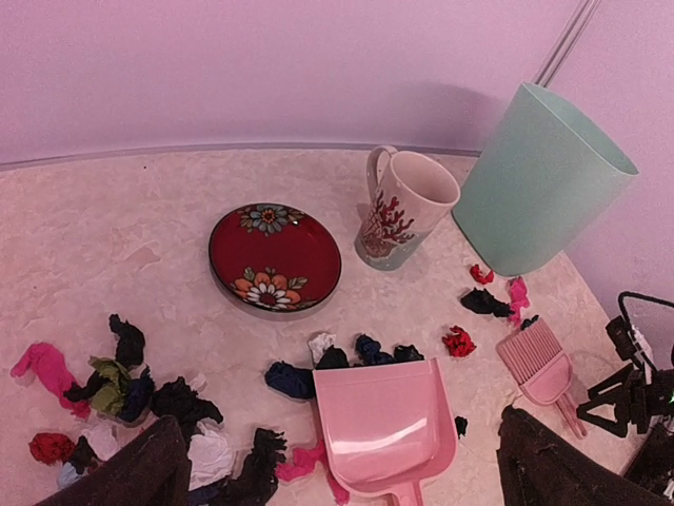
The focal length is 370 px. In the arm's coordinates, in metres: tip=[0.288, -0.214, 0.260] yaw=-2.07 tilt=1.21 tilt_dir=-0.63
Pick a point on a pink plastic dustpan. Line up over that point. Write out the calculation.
Pink plastic dustpan: pixel (387, 421)
Where the gripper would land: (249, 494)
Error right in the picture: about 0.130 m
Error up in the picture: about 0.080 m
Picture right, in the arm's axes = (cos(yaw), sin(yaw)) = (cos(-2.07), sin(-2.07)) = (-0.479, -0.878)
Picture up, in the arm's axes = (-sin(yaw), cos(yaw)) = (0.878, -0.479)
Move = error right * picture right + error up * picture up = 0.130 * (-0.479, -0.878) + 0.080 * (0.878, -0.479) = (0.008, -0.152) m
New position = tip + move = (0.288, -0.214) + (0.008, -0.152) = (0.296, -0.366) m
Distance to move = sqrt(0.008^2 + (-0.152)^2) = 0.152 m
Already lined up (within 0.02 m)? 0.152 >= 0.02, so no
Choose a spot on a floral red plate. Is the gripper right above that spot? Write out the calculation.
Floral red plate: pixel (275, 257)
Where the gripper would land: (249, 494)
Error right in the picture: about 0.003 m
Error up in the picture: about 0.267 m
Picture right, in the arm's axes = (cos(yaw), sin(yaw)) = (cos(-2.07), sin(-2.07)) = (-0.479, -0.878)
Picture up, in the arm's axes = (-sin(yaw), cos(yaw)) = (0.878, -0.479)
Move = error right * picture right + error up * picture up = 0.003 * (-0.479, -0.878) + 0.267 * (0.878, -0.479) = (0.233, -0.131) m
New position = tip + move = (0.288, -0.214) + (0.233, -0.131) = (0.521, -0.345) m
Distance to move = sqrt(0.233^2 + (-0.131)^2) = 0.267 m
Lined up (within 0.02 m)? 0.267 >= 0.02, so no
